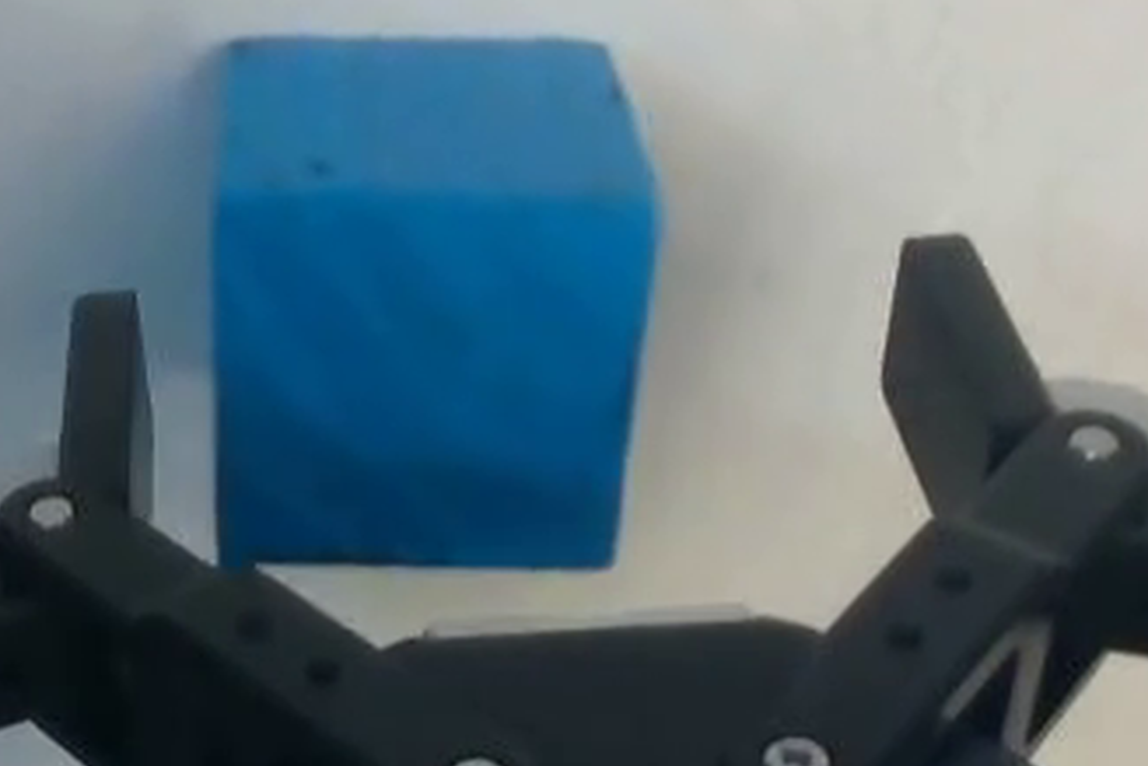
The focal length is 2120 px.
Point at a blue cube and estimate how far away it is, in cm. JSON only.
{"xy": [439, 204], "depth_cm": 23.2}
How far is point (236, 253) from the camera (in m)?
0.23
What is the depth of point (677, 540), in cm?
31.3
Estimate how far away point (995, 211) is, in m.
0.28
